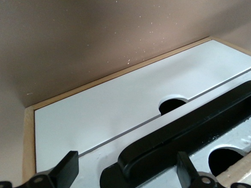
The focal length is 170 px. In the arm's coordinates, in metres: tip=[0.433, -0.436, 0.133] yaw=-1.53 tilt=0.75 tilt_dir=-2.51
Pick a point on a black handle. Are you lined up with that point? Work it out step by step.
Black handle: pixel (193, 124)
Going straight down, the gripper lands at: (127, 155)
Gap right in the picture ≈ 0.067 m
Gap up in the picture ≈ 0.021 m
Picture right, in the arm's axes = (cos(yaw), sin(yaw)) = (cos(-1.53), sin(-1.53)) = (0.041, -0.999)
Picture up, in the arm's axes = (-sin(yaw), cos(yaw)) = (0.999, 0.041)
Move = gap right * picture right + gap up * picture up = 0.067 * (0.041, -0.999) + 0.021 * (0.999, 0.041) = (0.024, -0.066) m
Goal = tip + move = (0.433, -0.436) + (0.024, -0.066) = (0.457, -0.502) m
Distance to move = sqrt(0.024^2 + (-0.066)^2) = 0.070 m
Lined up (within 0.02 m)? 0.070 >= 0.02, so no
